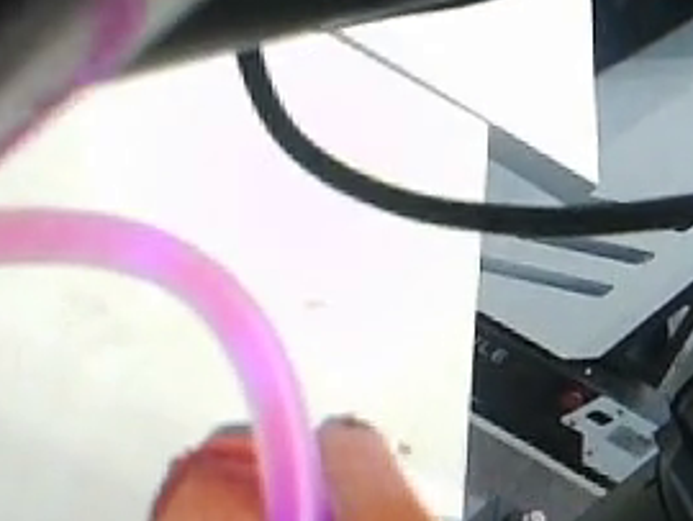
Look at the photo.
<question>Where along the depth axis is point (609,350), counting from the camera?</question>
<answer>Around 156 centimeters</answer>
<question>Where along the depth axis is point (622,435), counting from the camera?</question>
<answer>Around 157 centimeters</answer>
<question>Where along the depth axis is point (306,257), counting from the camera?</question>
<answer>Around 57 centimeters</answer>
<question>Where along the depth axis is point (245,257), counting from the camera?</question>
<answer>Around 55 centimeters</answer>
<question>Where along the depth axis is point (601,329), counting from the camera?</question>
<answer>Around 152 centimeters</answer>
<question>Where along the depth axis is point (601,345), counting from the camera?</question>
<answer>Around 153 centimeters</answer>
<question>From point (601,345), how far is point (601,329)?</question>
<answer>Around 2 centimeters</answer>
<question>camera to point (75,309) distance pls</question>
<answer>Around 48 centimeters</answer>
